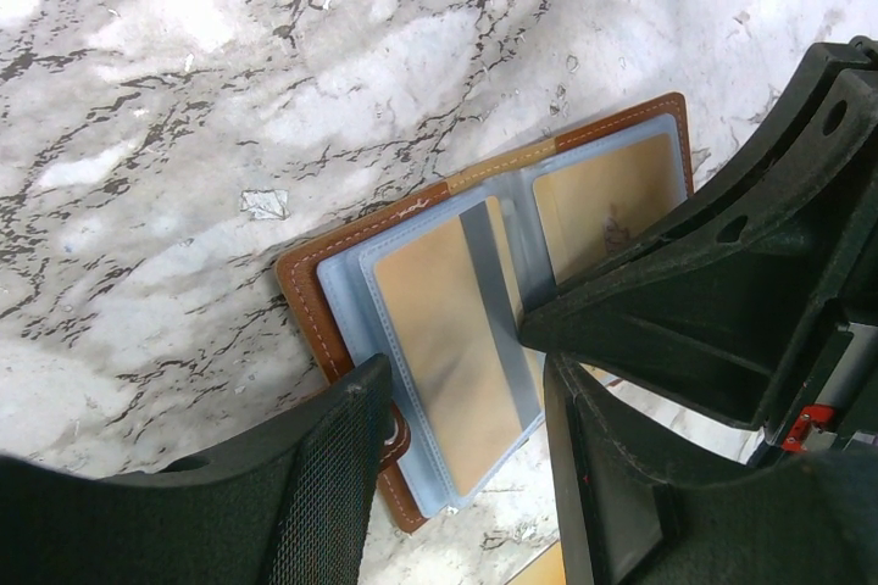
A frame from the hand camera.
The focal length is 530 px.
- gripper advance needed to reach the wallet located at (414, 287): 2.0 cm
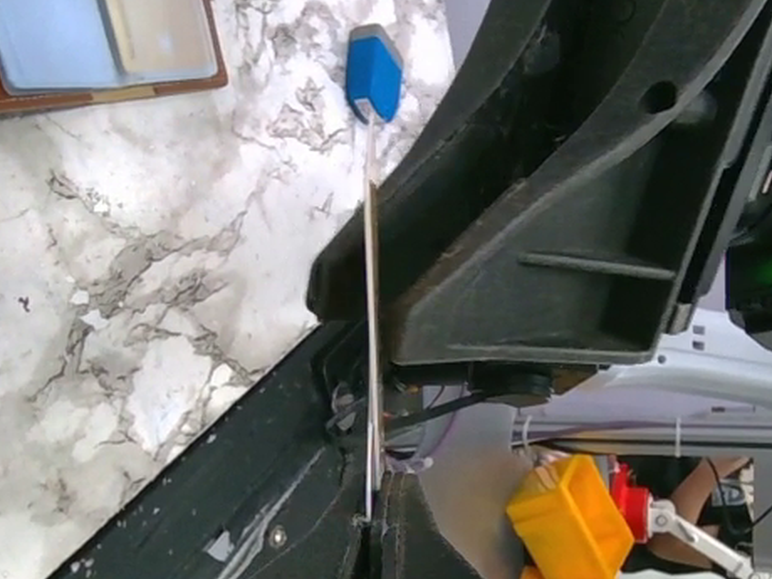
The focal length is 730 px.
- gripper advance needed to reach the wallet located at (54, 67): 15.9 cm
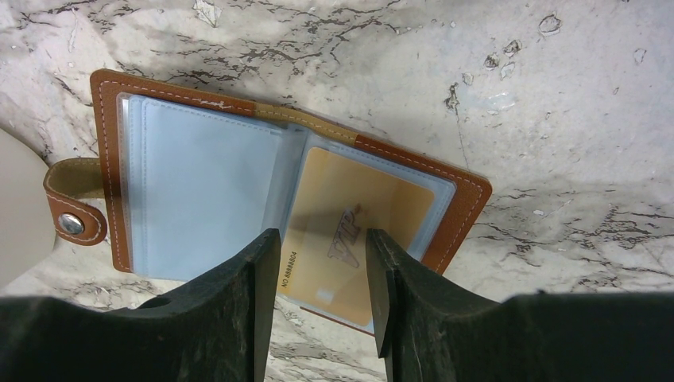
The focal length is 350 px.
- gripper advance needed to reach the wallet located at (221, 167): 2.0 cm
